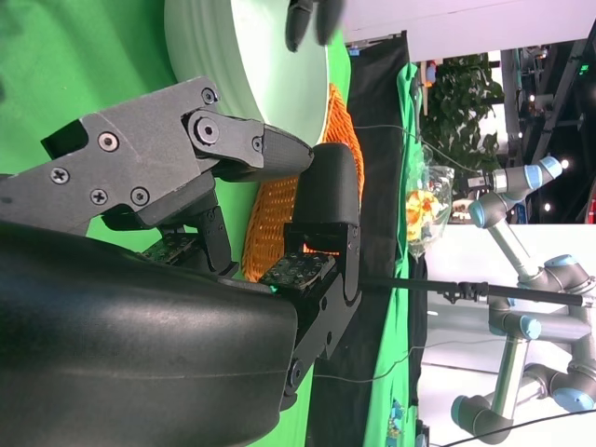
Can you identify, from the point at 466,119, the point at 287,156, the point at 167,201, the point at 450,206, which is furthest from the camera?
the point at 466,119

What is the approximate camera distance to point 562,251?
1678mm

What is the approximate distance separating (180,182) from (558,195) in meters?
6.288

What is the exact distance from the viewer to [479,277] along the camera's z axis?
1.859 m

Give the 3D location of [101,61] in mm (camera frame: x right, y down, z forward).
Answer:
(-135, -108, 240)

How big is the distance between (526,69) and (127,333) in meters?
6.816

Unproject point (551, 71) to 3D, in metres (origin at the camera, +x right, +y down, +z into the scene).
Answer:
(3.693, -2.245, 5.301)

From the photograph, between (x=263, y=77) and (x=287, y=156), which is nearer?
(x=287, y=156)

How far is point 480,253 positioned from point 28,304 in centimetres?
208.7

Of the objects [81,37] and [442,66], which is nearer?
[81,37]

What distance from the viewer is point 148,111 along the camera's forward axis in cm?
9.5

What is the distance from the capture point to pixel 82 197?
8.3cm

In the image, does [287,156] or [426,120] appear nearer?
[287,156]

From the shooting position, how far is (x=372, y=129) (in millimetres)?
1079

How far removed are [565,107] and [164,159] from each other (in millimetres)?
6637

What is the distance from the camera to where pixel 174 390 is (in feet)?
0.235

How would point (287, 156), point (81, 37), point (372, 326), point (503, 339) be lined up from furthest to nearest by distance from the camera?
point (503, 339)
point (372, 326)
point (81, 37)
point (287, 156)

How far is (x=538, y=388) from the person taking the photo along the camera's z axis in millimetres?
1440

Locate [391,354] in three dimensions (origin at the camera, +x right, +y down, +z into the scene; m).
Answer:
(0.216, 0.321, 0.877)

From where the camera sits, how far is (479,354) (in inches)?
69.41

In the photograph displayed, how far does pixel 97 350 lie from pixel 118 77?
245mm

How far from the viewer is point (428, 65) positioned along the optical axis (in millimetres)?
2942

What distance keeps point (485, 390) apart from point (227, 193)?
1.854m
